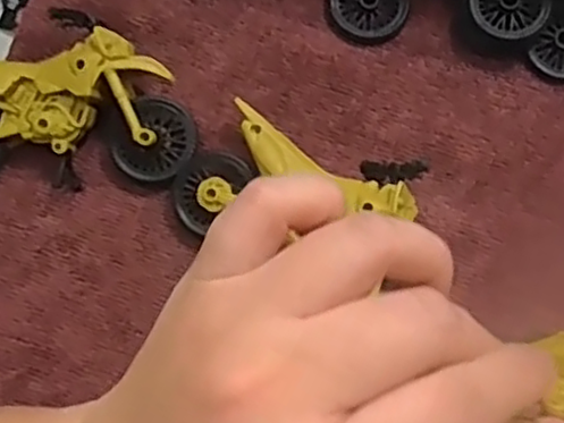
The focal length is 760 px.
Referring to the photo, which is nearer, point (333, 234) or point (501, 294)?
point (333, 234)

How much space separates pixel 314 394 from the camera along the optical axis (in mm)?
158

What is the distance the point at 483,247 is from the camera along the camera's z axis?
1.061ft

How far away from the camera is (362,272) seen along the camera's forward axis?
0.571 ft

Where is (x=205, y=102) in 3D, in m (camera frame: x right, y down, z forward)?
(-0.034, -0.050, 0.352)

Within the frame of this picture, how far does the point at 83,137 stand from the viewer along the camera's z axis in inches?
13.75

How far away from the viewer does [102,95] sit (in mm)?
338

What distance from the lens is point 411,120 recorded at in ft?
1.113

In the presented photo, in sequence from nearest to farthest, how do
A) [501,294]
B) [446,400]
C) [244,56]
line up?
[446,400] → [501,294] → [244,56]

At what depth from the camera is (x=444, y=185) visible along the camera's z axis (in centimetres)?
33.2

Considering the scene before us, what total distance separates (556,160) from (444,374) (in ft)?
0.627

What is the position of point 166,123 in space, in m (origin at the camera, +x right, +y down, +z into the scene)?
(-0.050, -0.039, 0.339)

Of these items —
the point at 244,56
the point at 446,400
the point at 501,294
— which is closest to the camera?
the point at 446,400

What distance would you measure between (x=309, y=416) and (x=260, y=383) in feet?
0.039

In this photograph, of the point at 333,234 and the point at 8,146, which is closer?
the point at 333,234

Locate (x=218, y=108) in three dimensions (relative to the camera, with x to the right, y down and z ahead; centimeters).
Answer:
(-2.9, -4.7, 35.1)

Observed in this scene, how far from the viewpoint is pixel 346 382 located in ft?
0.527

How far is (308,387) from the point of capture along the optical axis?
0.520 feet

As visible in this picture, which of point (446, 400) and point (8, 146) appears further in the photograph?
point (8, 146)

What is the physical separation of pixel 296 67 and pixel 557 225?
0.138 m

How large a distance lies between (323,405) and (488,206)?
19.3cm

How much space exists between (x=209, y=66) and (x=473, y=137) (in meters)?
0.126
